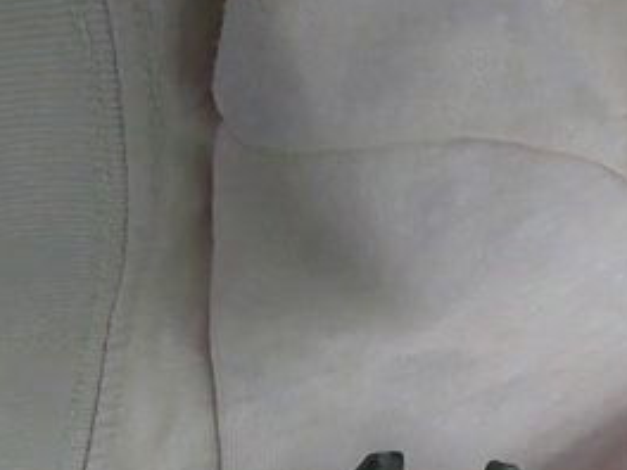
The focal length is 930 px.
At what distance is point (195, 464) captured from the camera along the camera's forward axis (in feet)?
0.58

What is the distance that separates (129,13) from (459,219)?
0.06 meters

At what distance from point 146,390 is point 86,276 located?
24 mm

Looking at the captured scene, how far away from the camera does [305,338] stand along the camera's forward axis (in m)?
0.17

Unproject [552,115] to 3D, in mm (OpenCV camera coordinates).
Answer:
(43, -21, 165)

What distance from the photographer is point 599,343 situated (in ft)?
0.65

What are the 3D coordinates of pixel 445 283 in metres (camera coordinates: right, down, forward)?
(0.025, 0.009, 0.172)

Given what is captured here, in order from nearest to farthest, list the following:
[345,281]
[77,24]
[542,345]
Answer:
[77,24] < [345,281] < [542,345]

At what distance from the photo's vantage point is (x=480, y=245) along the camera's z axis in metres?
0.17

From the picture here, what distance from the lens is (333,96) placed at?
15.2 cm

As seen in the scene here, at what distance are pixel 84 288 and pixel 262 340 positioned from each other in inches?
1.27

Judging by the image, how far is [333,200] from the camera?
0.524ft

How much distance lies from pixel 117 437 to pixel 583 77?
10.5cm

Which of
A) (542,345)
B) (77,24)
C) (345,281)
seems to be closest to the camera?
(77,24)

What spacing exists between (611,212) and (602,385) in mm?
45

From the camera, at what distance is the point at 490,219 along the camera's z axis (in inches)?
6.66

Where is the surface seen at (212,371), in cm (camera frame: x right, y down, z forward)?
(-1.8, 2.5, 17.1)

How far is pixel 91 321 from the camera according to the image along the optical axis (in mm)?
160

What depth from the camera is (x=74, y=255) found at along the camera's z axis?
6.11 inches

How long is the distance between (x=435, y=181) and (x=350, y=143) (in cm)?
1.8

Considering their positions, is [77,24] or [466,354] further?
[466,354]

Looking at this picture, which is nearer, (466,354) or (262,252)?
(262,252)

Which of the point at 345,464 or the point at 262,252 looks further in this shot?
the point at 345,464
